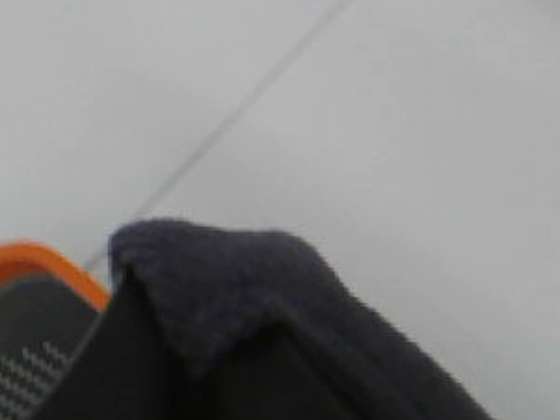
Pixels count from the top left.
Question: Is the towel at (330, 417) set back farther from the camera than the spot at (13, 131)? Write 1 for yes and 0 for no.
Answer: 0

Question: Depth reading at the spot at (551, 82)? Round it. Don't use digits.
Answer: Sixty-four centimetres

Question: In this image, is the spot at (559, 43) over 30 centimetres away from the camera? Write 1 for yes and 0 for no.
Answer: 1

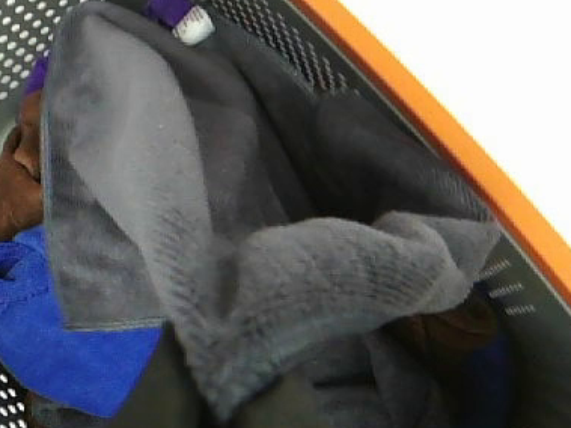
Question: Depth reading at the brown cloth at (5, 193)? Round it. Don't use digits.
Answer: Forty-one centimetres

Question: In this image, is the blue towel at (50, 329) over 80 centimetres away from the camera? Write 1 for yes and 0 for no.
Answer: 0

